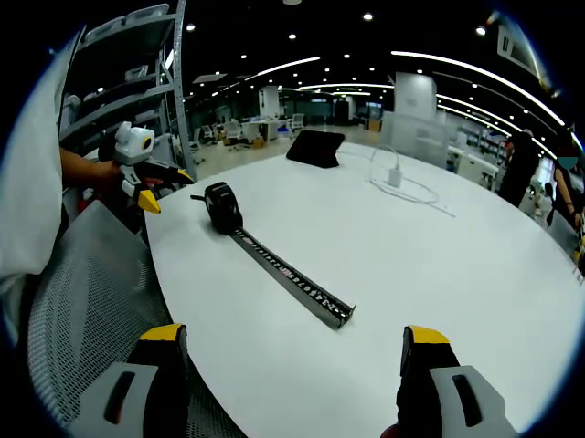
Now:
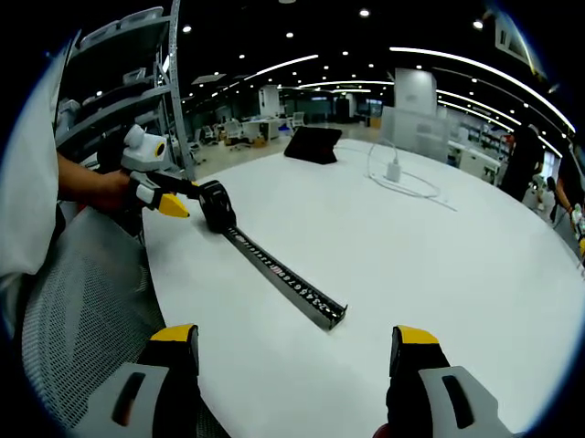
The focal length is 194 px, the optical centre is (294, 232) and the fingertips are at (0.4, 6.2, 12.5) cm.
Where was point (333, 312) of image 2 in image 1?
[341, 312]
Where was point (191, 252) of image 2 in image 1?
[197, 252]
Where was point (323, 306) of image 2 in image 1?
[332, 306]
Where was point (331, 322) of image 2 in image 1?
[340, 322]
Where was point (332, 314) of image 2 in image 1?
[340, 314]
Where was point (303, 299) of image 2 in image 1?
[313, 300]
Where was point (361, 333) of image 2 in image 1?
[369, 333]
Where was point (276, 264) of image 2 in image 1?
[285, 266]
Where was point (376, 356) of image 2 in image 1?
[383, 356]
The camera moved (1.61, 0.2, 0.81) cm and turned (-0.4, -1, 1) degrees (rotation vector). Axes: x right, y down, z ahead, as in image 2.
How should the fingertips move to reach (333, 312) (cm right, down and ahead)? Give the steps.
Same point in image 1: (341, 312)
Lens distortion: too large to triangulate
Estimated depth ≈ 18.0 cm
Right of the camera ≈ 3.8 cm
Down from the camera ≈ 8.0 cm
Offset = (right, down, depth) - fingertips = (3.8, 8.0, 18.0) - (0.4, 6.2, 12.5) = (3.4, 1.8, 5.5) cm
Would the fingertips close on that exact spot? no
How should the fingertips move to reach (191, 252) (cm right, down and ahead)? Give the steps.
Same point in image 1: (197, 252)
Lens distortion: too large to triangulate
Estimated depth ≈ 29.0 cm
Right of the camera ≈ -17.2 cm
Down from the camera ≈ 3.2 cm
Offset = (right, down, depth) - fingertips = (-17.2, 3.2, 29.0) - (0.4, 6.2, 12.5) = (-17.6, -3.0, 16.5) cm
Would the fingertips close on that exact spot? no
